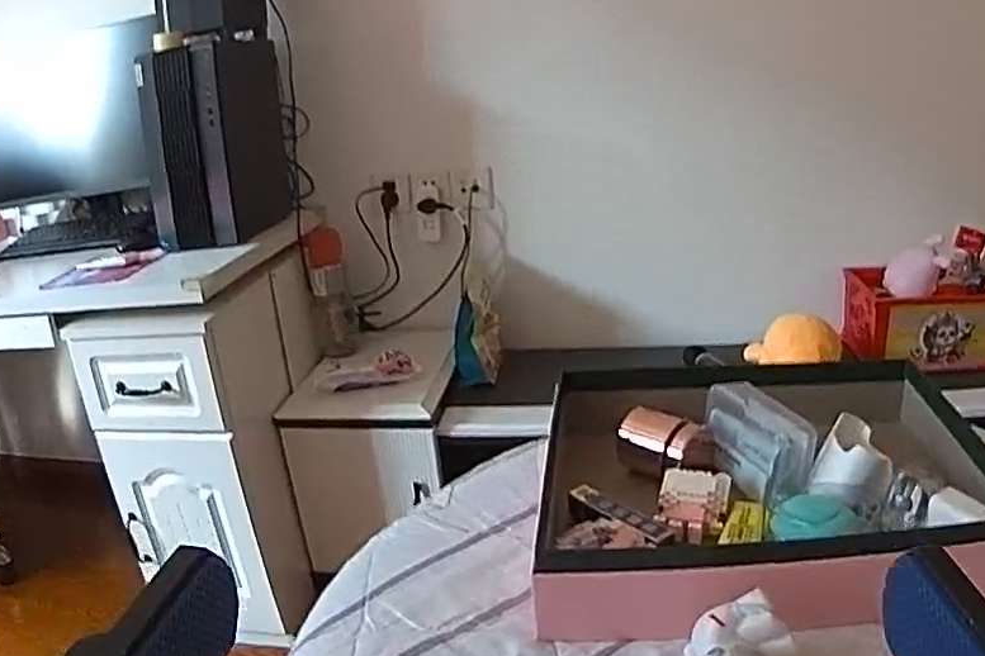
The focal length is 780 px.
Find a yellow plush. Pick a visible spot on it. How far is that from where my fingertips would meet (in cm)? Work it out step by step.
Where the fingertips would meet: at (552, 529), depth ≈ 13.1 cm
Yellow plush: at (800, 336), depth ≈ 133.3 cm
Ahead = object depth - fingertip depth = 133.3 - 13.1 = 120.2 cm
Right of the fingertips ≈ 43.5 cm
Down from the fingertips ≈ -1.8 cm
Total distance = sqrt(ahead^2 + right^2 + down^2) = sqrt(120.2^2 + 43.5^2 + (-1.8)^2) = 127.8 cm
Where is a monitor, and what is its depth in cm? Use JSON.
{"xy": [61, 124], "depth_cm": 139.4}
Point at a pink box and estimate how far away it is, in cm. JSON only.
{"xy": [822, 581], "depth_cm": 36.5}
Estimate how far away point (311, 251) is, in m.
1.480
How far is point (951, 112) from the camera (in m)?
1.437
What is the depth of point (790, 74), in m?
1.442
